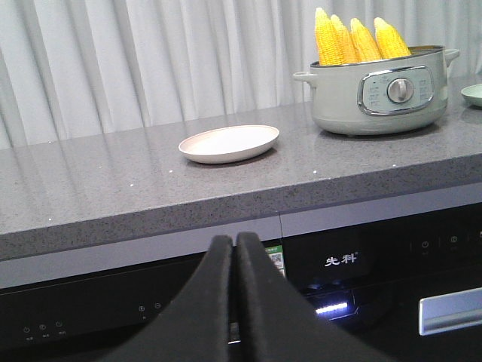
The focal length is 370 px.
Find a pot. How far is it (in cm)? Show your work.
Position in the image: (397, 94)
Endpoints: (375, 61), (386, 132)
Apparent size = sqrt((386 - 375)^2 + (132 - 61)^2) = 72 px
Physical size: about 12.3 cm
Depth = focal length * physical size / apparent size = 370 * 12.3 / 72 = 63.2 cm
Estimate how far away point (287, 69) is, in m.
1.119
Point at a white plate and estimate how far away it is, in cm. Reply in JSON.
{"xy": [238, 142], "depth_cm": 77.0}
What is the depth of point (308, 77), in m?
0.710
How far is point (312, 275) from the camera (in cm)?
59.9
